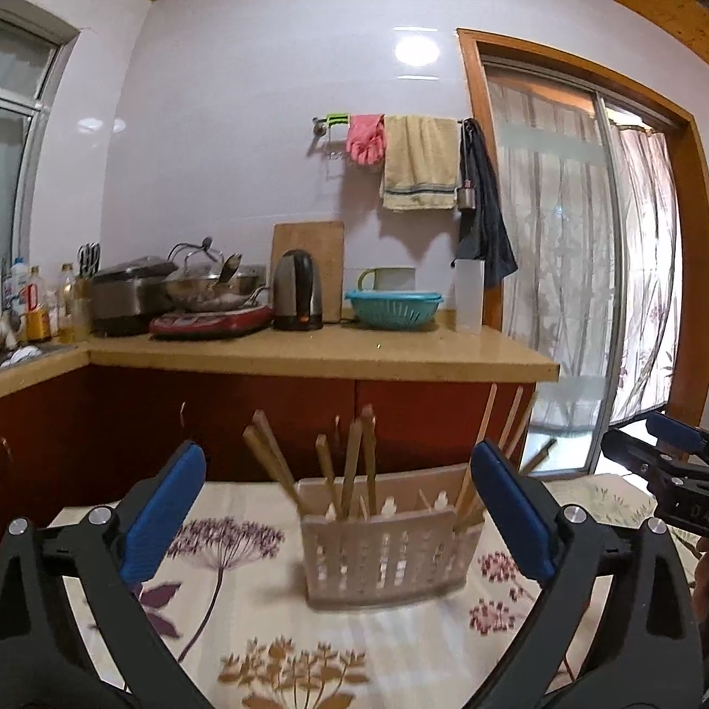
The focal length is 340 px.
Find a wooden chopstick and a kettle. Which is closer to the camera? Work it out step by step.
Wooden chopstick: pixel (355, 429), depth ~ 20.7 cm
Kettle: pixel (295, 276), depth ~ 88.8 cm
Comparison: 20.7 < 88.8
Closer to the camera: wooden chopstick
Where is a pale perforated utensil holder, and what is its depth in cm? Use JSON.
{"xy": [404, 557], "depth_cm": 26.8}
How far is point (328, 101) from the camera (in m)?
1.02
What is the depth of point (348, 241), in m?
1.12
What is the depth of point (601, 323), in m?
1.22
